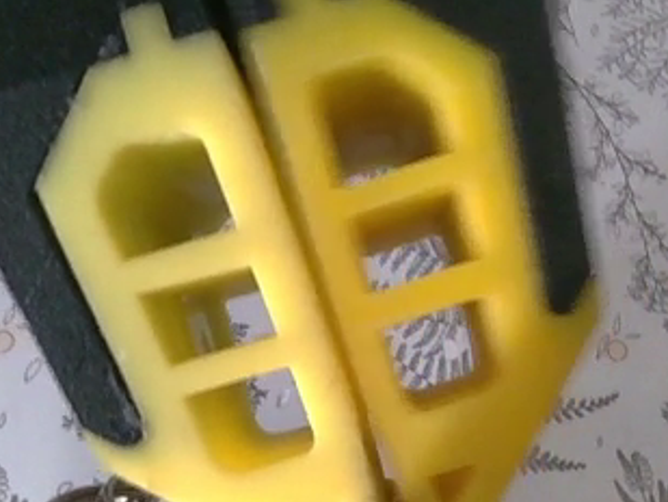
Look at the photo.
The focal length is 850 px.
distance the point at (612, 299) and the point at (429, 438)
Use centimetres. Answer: 22.8
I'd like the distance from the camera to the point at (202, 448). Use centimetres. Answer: 8.2
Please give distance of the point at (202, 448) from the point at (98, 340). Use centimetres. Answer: 1.4
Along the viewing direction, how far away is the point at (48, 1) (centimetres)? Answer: 7.4
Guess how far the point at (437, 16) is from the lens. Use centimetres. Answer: 7.4
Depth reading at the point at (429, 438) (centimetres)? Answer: 8.3
